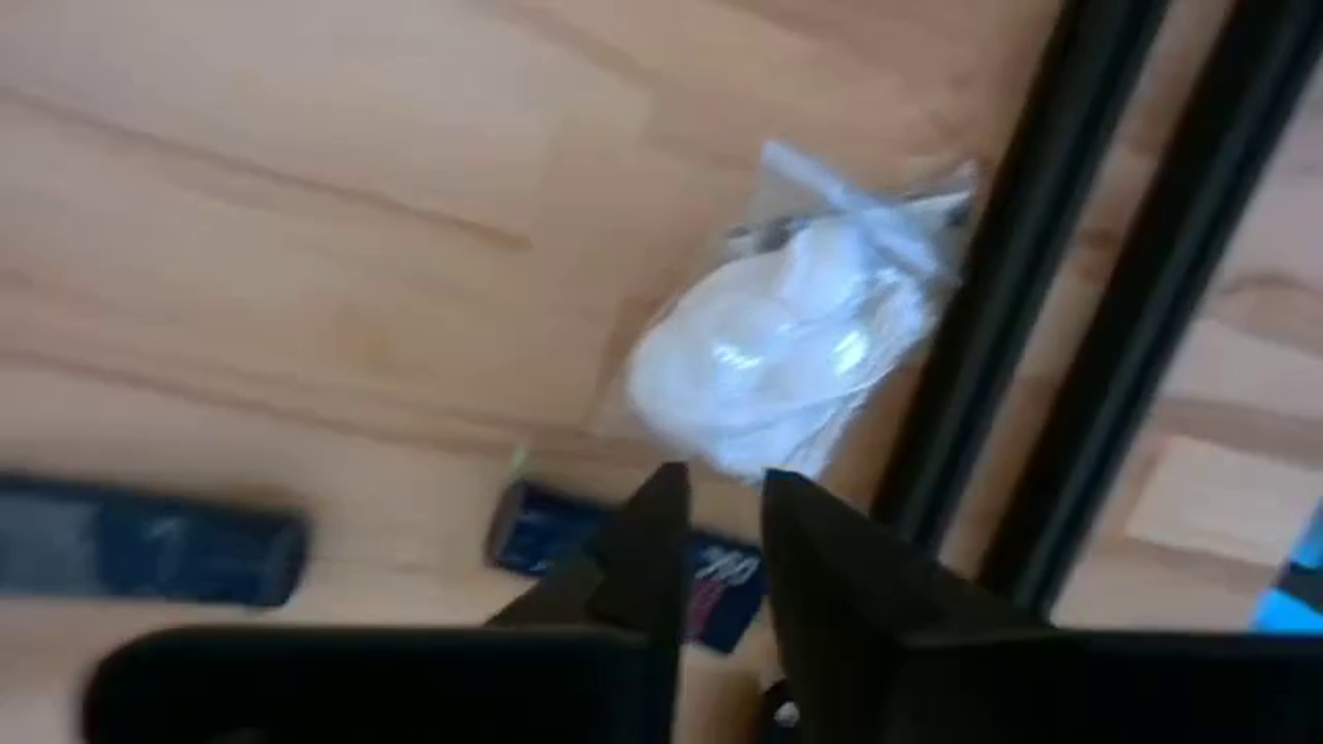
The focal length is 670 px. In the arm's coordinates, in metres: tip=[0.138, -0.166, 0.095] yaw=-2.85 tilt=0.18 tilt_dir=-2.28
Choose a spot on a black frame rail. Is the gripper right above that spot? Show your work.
Black frame rail: pixel (1251, 83)
Spot straight below the gripper: (655, 364)
Offset right in the picture ≈ 0.180 m
Offset up in the picture ≈ 0.079 m
Picture right, in the arm's axes = (cos(yaw), sin(yaw)) = (cos(-2.85), sin(-2.85)) = (-0.958, -0.287)
Picture up, in the arm's axes = (-sin(yaw), cos(yaw)) = (0.287, -0.958)
Move = offset right · picture right + offset up · picture up = 0.180 · (-0.958, -0.287) + 0.079 · (0.287, -0.958) = (-0.150, -0.127) m
New position = tip + move = (0.138, -0.166) + (-0.150, -0.127) = (-0.012, -0.293) m
Length of the move = √((-0.150)² + (-0.127)²) = 0.197 m
Lined up (within 0.02 m)? 0.197 ≥ 0.02, so no
